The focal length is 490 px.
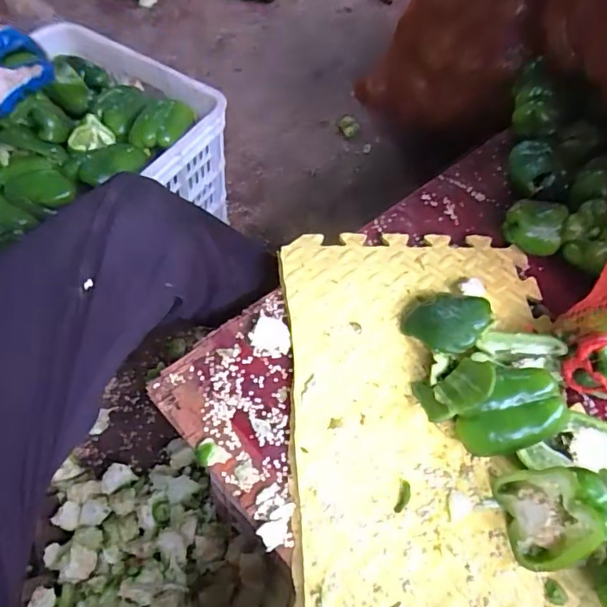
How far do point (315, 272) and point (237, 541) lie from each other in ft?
1.226

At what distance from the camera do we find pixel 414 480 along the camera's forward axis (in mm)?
458

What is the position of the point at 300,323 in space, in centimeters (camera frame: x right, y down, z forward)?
(-0.3, 2.3, 54.3)

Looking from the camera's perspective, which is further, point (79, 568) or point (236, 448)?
point (79, 568)

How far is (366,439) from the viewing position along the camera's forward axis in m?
0.478

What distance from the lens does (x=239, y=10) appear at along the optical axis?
1469 mm

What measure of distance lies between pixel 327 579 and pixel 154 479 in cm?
37.8

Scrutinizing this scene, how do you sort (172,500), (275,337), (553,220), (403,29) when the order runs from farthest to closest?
(403,29) > (172,500) > (553,220) > (275,337)

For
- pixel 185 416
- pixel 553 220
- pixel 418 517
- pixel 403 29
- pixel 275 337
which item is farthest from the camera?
pixel 403 29

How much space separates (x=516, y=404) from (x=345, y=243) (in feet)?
0.911

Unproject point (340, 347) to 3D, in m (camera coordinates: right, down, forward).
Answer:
(0.040, 0.048, 0.534)

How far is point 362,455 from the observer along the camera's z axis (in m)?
0.469

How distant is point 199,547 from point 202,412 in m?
0.264

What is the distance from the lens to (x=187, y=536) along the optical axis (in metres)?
0.635

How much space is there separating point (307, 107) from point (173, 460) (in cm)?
99.6

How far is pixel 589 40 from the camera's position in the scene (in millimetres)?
675

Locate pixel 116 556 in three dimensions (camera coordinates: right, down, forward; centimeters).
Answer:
(-24.1, 32.6, 62.7)

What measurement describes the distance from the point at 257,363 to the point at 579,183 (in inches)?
20.11

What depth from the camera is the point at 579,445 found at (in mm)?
461

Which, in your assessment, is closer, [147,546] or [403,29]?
[147,546]

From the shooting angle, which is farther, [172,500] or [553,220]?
[172,500]

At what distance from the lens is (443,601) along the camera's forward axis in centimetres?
40.7

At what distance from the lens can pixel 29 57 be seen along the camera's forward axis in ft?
1.608
